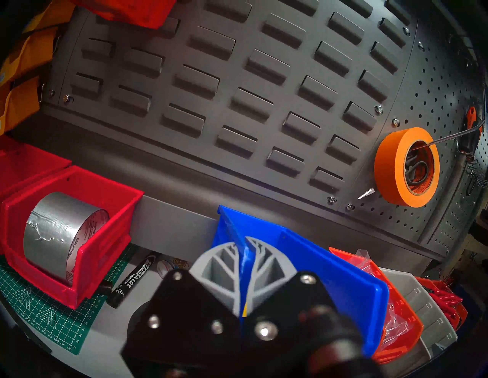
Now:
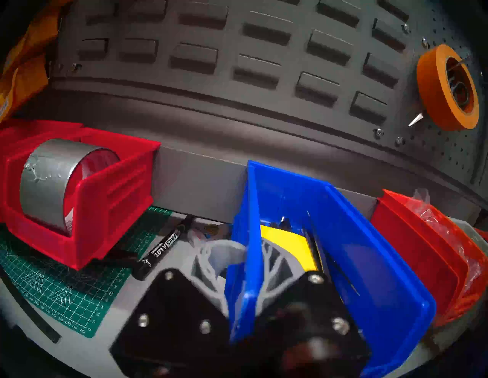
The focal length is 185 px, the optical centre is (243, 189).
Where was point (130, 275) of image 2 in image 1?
[105, 302]
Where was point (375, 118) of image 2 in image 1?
[329, 189]
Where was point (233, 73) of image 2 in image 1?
[215, 141]
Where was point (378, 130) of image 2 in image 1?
[332, 198]
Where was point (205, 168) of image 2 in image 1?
[181, 218]
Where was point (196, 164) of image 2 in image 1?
[173, 214]
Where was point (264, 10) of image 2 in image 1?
[251, 87]
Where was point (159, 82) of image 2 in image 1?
[148, 135]
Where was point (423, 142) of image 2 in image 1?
[372, 208]
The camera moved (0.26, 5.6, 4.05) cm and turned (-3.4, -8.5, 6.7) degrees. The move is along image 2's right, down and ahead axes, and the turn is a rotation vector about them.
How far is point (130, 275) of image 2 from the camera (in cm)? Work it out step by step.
In image 1: (105, 302)
Lens distortion: too large to triangulate
Depth ≈ 21.7 cm
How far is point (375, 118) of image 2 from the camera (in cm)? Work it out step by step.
In image 1: (329, 189)
Lens distortion: too large to triangulate
Depth ≈ 21.5 cm
